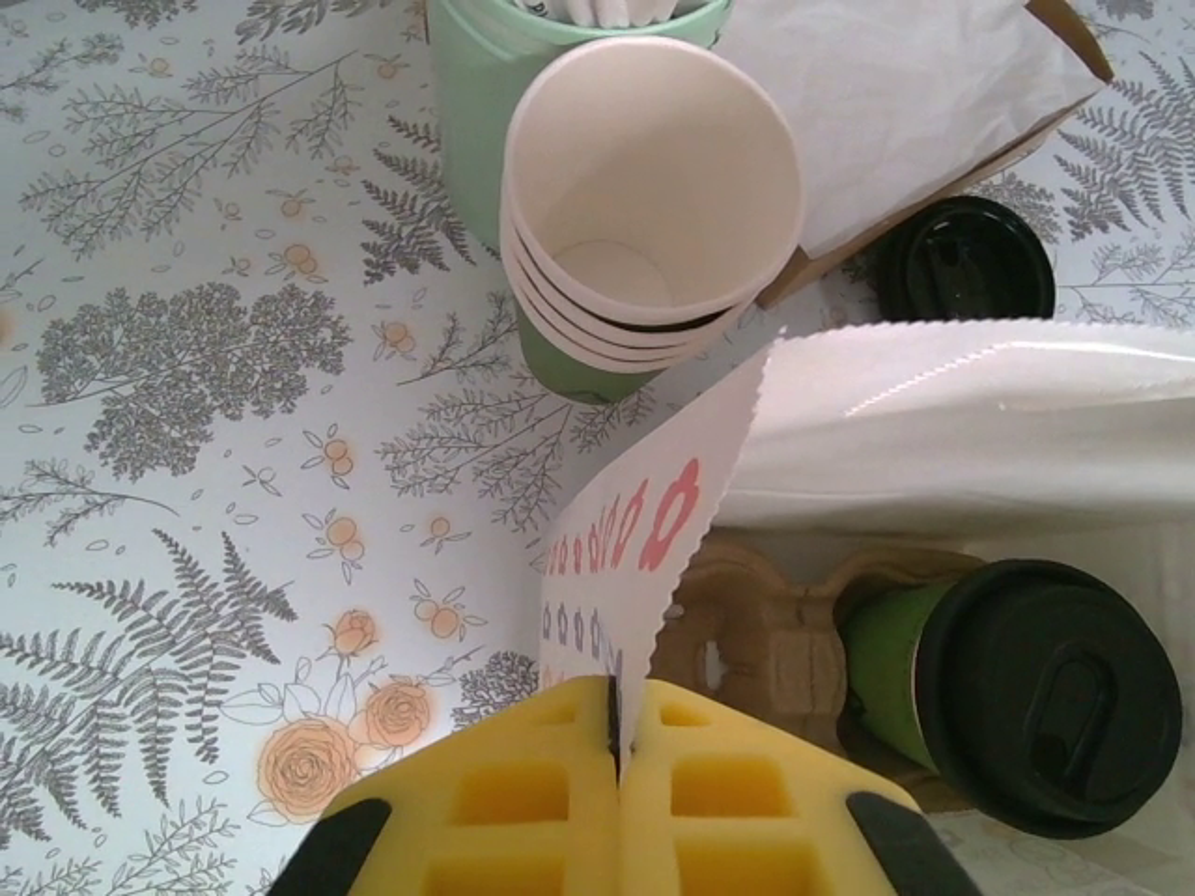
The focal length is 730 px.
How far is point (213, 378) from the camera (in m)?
0.327
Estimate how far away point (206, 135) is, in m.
0.348
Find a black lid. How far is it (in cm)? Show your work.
Pixel: (1048, 686)
Edges: (957, 786), (1133, 611)
Size in the image = sqrt((1133 - 957)**2 + (786 - 611)**2) = 248 px
Physical size ~ 6.9 cm
Depth = focal length * physical size / size in the image = 730 * 6.9 / 248 = 20.3 cm
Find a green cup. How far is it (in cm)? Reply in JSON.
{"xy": [492, 47], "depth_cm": 22.7}
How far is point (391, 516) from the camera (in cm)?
32.8
